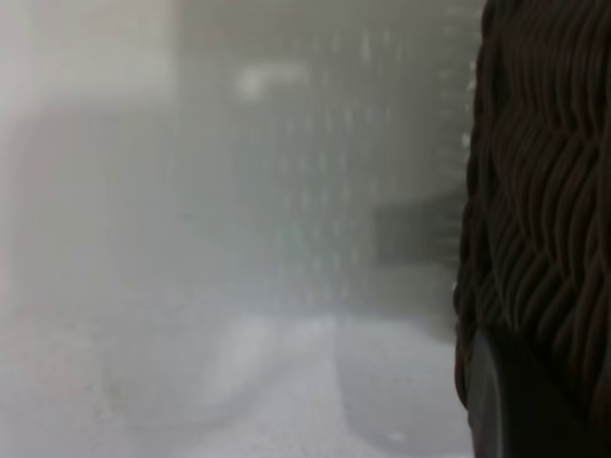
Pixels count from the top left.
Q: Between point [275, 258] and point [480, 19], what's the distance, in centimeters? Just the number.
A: 9.7
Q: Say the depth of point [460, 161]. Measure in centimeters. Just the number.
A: 19.3
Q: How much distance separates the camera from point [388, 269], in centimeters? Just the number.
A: 20.1
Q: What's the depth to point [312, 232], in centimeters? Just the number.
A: 19.1
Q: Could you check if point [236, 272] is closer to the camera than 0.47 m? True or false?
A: True
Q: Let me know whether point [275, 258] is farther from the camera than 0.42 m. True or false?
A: False
